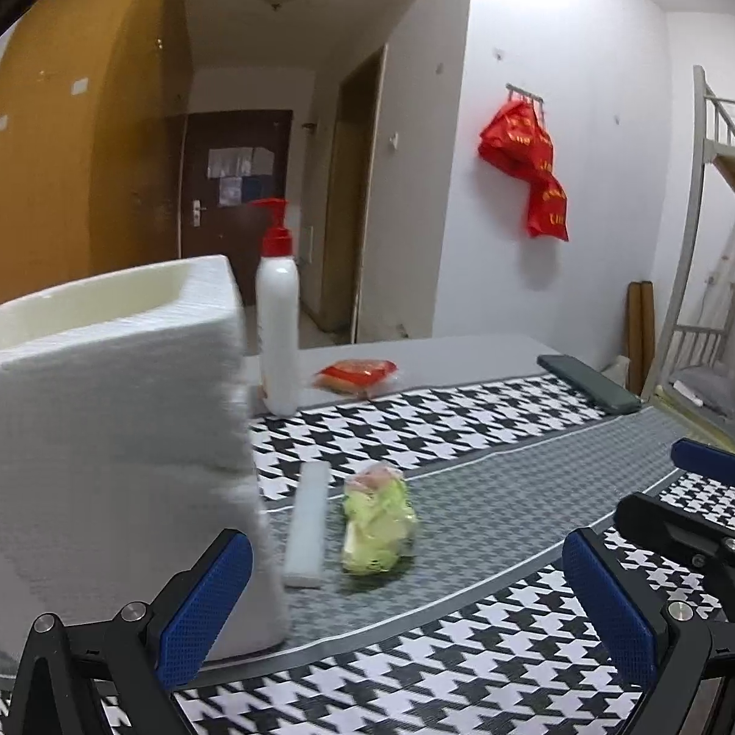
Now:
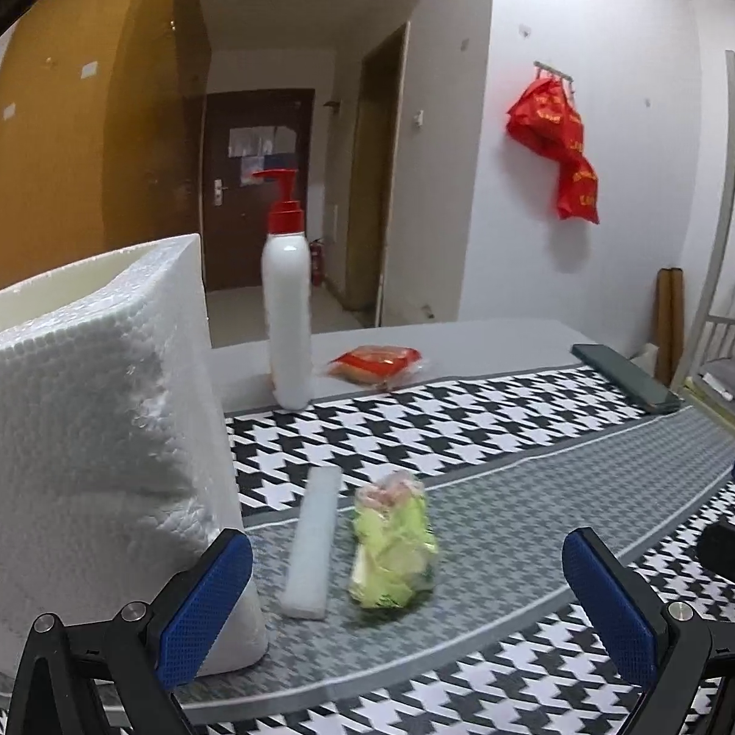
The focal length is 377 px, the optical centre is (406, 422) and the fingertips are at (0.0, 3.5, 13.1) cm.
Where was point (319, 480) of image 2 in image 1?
[310, 474]
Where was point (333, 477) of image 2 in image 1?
[322, 471]
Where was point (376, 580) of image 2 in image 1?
[365, 548]
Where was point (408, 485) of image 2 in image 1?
[390, 471]
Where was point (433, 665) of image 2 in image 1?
[418, 623]
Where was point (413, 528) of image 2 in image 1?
[395, 502]
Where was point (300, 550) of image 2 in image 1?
[296, 531]
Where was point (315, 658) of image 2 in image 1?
[313, 620]
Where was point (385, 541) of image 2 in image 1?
[371, 515]
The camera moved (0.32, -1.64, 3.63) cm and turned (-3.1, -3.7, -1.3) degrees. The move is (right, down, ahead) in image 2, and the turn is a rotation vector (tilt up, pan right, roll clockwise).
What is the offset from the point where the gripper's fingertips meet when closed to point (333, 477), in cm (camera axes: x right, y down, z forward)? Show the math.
Match in image 1: (322, 471)
Lens distortion: small
Corrected for the turn = (322, 471) rotated by (3.1, 3.7, 1.3) degrees = (347, 448)
Parallax in y = 448 − 477 = -29 px
Pixels from centre = 448 − 422 = 26 px
Depth = (focal length × move down − pixels from centre × move ahead) ÷ parallax = (377 × (-1.64) − 26 × 3.63) ÷ (-29) = (-618.28 − 94.38) ÷ (-29) = -712.66 ÷ (-29) = 24.6 cm
Right of the camera ≈ -4.9 cm
Down from the camera ≈ 3.7 cm
From the fingertips = (right, down, depth) − fingertips = (-4.9, 3.7, 24.6) − (0.0, 3.5, 13.1) = (-4.9, 0.2, 11.5) cm
Between the fingers? no
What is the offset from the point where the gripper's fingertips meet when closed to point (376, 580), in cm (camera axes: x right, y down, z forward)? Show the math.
Match in image 1: (365, 548)
Lens distortion: too large to triangulate
Depth by eye ≈ 16.0 cm
Right of the camera ≈ -1.4 cm
Down from the camera ≈ 7.2 cm
From the fingertips = (right, down, depth) − fingertips = (-1.4, 7.2, 16.0) − (0.0, 3.5, 13.1) = (-1.4, 3.7, 2.9) cm
Between the fingers? no
